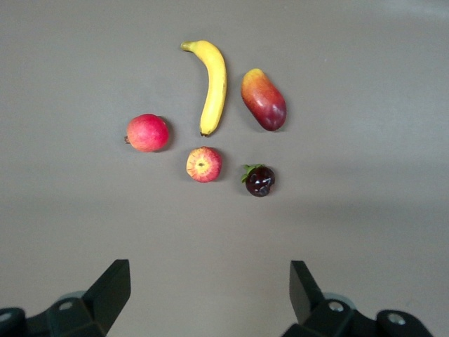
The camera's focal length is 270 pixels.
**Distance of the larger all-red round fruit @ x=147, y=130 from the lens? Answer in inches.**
About 20.1 in

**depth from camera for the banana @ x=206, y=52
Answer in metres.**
About 0.517 m

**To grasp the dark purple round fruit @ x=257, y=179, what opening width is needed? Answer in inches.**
About 2.5 in

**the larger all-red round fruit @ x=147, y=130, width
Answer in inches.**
About 3.1 in

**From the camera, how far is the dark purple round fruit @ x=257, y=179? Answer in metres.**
About 0.516 m

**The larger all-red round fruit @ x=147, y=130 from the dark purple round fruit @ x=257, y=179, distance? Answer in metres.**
About 0.227 m

